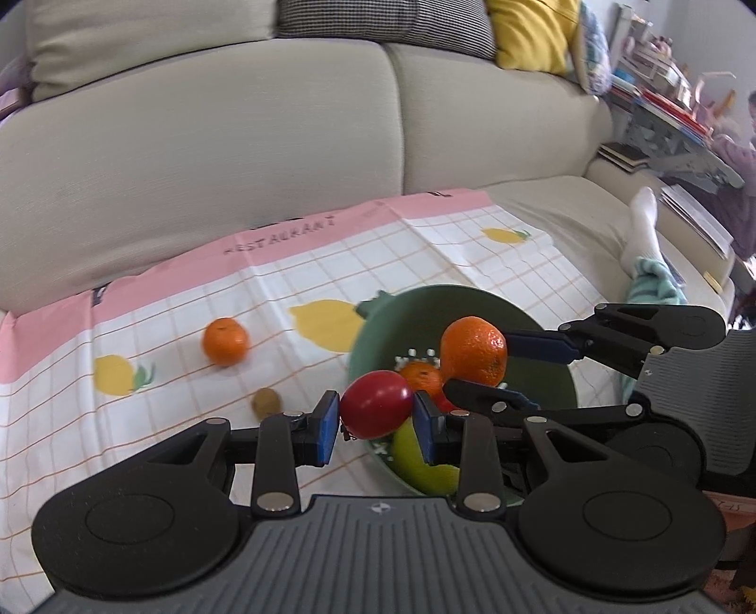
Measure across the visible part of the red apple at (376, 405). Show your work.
True size ≈ 2.7 cm
Edges: (360, 377), (392, 432)
Size in the image = √((392 − 360)² + (432 − 377)²) = 64 px
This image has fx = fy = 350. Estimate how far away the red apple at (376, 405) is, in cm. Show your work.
Distance from the camera = focal length × true size ÷ size in the image = 350 × 2.7 ÷ 64 = 14.8 cm
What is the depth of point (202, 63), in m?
0.361
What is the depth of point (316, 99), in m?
0.468
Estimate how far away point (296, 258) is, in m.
0.442
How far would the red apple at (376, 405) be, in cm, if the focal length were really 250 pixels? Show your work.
Distance from the camera = focal length × true size ÷ size in the image = 250 × 2.7 ÷ 64 = 10.5 cm
